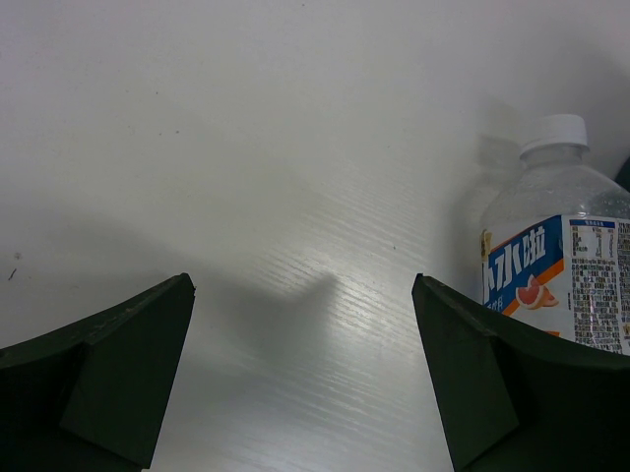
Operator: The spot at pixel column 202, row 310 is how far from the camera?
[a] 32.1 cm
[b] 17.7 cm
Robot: b
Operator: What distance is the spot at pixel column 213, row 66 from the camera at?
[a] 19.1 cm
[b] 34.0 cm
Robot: a
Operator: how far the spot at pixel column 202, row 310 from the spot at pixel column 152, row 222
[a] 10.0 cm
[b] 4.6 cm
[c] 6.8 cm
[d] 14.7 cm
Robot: b
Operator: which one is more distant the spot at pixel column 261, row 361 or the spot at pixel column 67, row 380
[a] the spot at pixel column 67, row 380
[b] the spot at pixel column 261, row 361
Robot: b
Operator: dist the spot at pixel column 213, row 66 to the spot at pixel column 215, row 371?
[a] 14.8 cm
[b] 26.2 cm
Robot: a
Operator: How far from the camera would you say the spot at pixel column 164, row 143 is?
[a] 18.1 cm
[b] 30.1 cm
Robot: a
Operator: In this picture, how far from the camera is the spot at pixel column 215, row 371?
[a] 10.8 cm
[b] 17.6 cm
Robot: b
